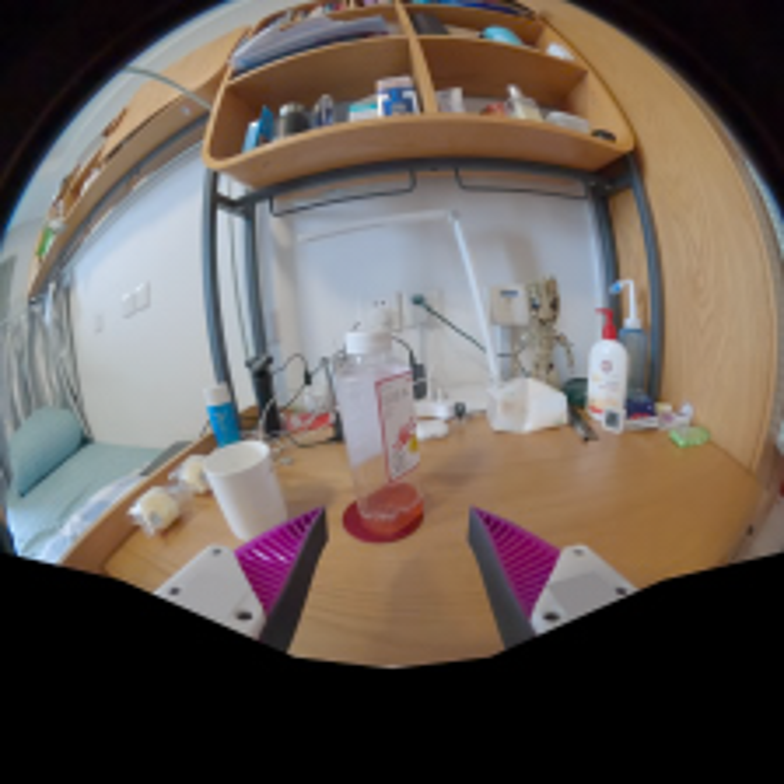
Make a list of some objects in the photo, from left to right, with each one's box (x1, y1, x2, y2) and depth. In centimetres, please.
- white cup: [203, 441, 287, 542]; 25.1 cm
- blue bottle: [203, 385, 242, 448]; 44.7 cm
- clear plastic bottle: [336, 332, 424, 536]; 24.2 cm
- red round coaster: [343, 500, 424, 542]; 30.8 cm
- white tissue box: [486, 378, 567, 434]; 46.4 cm
- Groot figurine: [522, 276, 574, 388]; 51.8 cm
- white pump bottle: [588, 308, 626, 420]; 42.1 cm
- clear plastic bottle: [609, 280, 648, 399]; 45.1 cm

